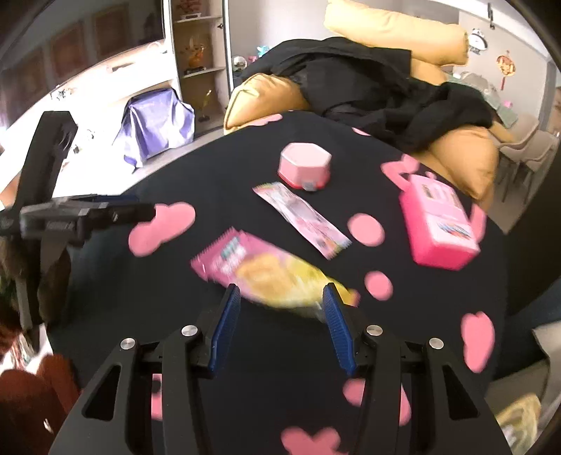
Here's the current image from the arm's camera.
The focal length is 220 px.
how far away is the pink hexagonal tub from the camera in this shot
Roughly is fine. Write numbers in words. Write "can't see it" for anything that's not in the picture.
Two hundred fifty-one millimetres
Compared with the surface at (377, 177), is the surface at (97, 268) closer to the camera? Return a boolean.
True
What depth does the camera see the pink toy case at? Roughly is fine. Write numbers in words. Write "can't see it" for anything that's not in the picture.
One hundred eighty-two millimetres
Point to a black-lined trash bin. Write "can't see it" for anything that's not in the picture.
can't see it
